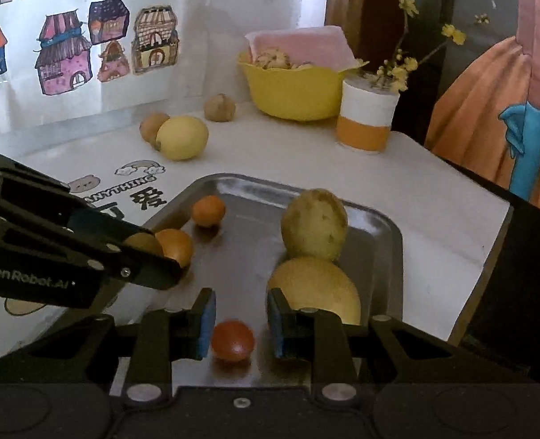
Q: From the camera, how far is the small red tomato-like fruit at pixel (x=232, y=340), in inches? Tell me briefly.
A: The camera is 6.6 inches from the small red tomato-like fruit at pixel (x=232, y=340).
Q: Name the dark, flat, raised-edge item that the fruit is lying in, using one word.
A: Tray
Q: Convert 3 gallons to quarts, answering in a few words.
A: 12 quarts
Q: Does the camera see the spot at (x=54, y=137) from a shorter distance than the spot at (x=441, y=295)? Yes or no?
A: No.
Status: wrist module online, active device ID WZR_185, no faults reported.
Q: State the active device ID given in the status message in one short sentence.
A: The active device ID is WZR_185.
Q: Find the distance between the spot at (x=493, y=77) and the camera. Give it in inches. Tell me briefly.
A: 22.0 inches, roughly.
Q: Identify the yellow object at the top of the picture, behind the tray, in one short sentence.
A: It is a yellow basket with a pink cloth in it.
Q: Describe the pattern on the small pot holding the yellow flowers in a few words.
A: White with an orange band
